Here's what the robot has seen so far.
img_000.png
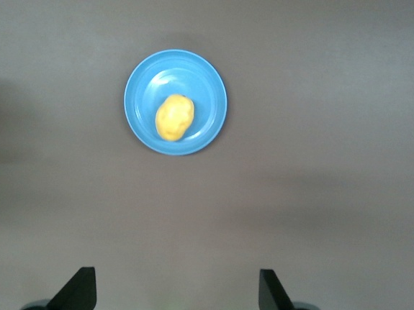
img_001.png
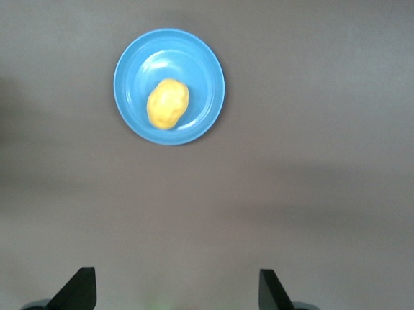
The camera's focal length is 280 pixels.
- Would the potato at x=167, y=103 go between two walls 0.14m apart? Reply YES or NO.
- YES
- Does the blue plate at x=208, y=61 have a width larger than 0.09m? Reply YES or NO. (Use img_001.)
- YES
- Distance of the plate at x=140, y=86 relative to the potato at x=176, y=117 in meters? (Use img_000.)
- Just about 0.101m.
